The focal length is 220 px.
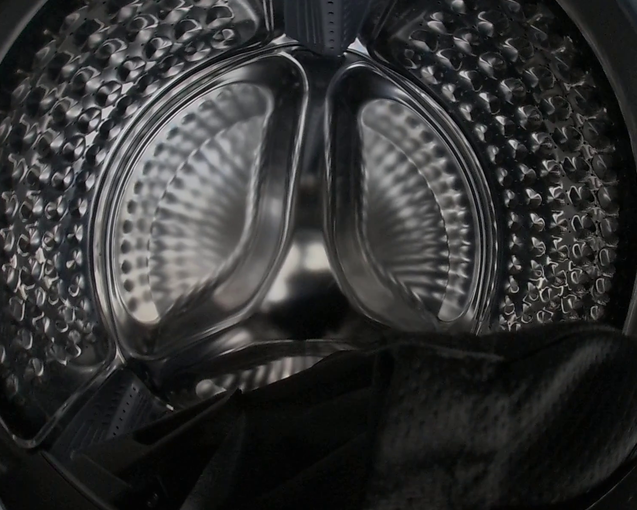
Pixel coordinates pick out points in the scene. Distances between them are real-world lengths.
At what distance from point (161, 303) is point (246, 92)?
0.205m

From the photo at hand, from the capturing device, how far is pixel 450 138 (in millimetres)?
184

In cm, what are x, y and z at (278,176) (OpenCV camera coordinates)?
(-3.2, -6.1, 17.1)

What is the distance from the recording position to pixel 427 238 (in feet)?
0.676

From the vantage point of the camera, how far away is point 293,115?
0.169 m

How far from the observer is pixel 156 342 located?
0.611ft

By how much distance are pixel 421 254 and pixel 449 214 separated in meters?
0.054

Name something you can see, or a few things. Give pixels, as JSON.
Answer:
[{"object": "dark cloth", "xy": [514, 412]}, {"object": "steel drum", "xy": [549, 138]}]

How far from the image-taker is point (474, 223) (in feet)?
0.679

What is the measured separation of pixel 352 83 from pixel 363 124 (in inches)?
1.56

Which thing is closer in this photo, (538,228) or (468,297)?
(538,228)

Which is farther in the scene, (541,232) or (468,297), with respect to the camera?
(468,297)

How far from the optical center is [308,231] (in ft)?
0.561

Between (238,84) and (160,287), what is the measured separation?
0.644 feet

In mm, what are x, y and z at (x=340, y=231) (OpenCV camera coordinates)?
(17, -19, 175)

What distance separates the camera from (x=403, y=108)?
181mm

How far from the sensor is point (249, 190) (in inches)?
6.86
